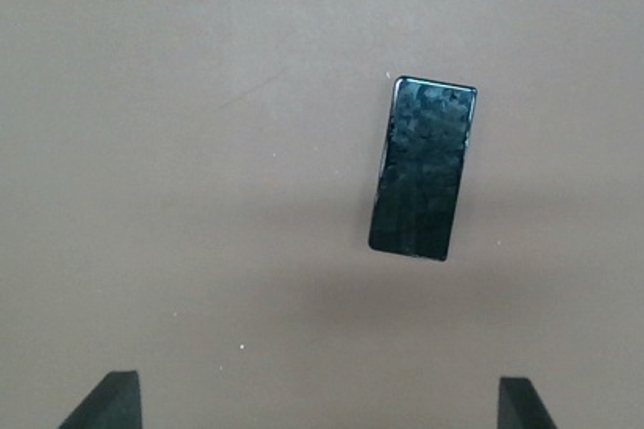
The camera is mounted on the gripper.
### Shift needed to aim at the phone at (429,126), excluding any forward motion? Tell me briefly.
Approximately 2.8 in right and 2.1 in up.

### Robot, how far forward along the gripper's axis is the phone at (429,126) from your fingertips? Tell me briefly.
That'd be 14.9 in.

